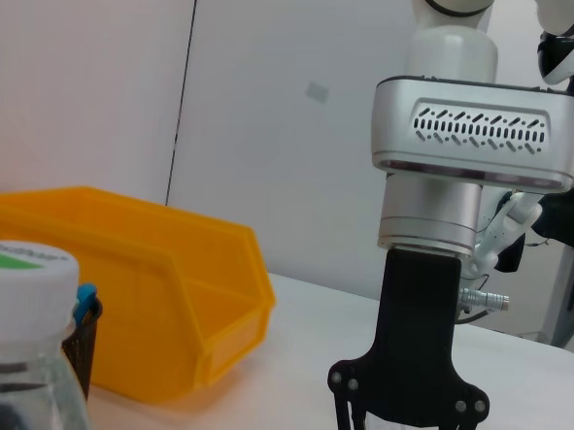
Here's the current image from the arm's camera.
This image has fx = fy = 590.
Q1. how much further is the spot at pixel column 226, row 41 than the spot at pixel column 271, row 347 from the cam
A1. 25.6cm

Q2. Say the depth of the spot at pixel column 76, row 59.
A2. 61.9cm

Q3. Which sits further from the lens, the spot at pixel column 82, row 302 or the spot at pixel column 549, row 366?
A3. The spot at pixel column 549, row 366

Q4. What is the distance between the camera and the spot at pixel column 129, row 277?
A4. 41.2cm

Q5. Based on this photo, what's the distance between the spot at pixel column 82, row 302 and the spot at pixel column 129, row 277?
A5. 9.6cm

